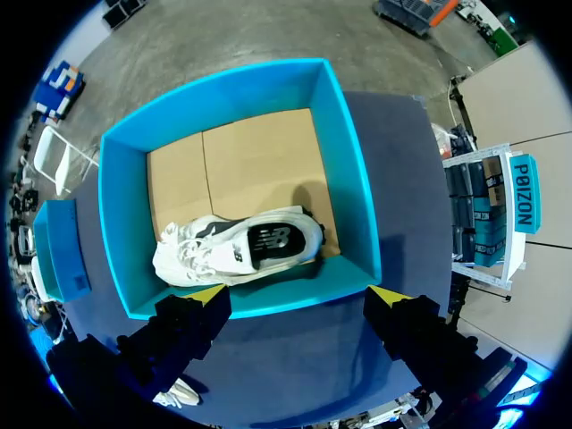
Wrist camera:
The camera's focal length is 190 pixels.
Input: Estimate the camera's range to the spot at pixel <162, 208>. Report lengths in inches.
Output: The depth is 11.8 inches.
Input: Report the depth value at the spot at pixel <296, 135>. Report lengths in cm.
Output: The spot at pixel <296, 135> sits about 31.9 centimetres away.
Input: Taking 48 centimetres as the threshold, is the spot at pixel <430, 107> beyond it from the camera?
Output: Yes.
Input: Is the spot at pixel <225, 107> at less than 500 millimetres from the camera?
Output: Yes.
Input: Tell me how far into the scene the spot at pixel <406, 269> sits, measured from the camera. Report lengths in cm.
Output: The camera is 35.5 centimetres from the spot at pixel <406, 269>.
